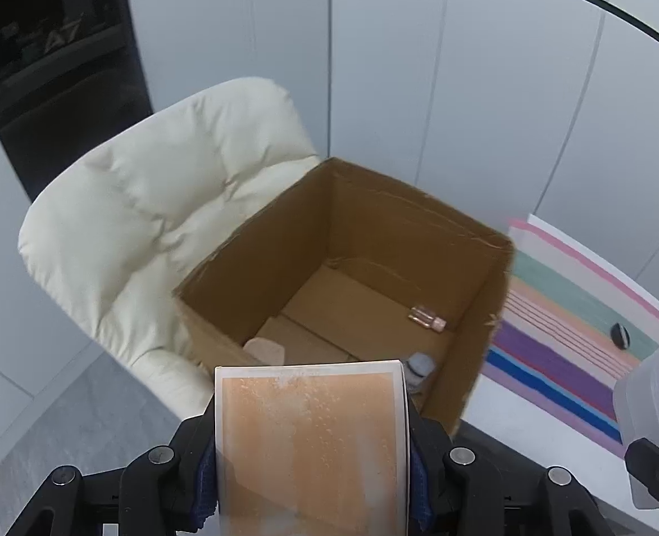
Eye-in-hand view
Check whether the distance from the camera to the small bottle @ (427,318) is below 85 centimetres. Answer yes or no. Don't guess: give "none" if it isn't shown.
Yes.

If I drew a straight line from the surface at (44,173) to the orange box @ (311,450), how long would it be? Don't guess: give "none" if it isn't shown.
83.8 centimetres or so.

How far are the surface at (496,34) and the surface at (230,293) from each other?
I'd say 102.6 centimetres.

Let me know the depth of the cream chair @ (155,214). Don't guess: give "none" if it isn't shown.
Looks like 44.5 centimetres.

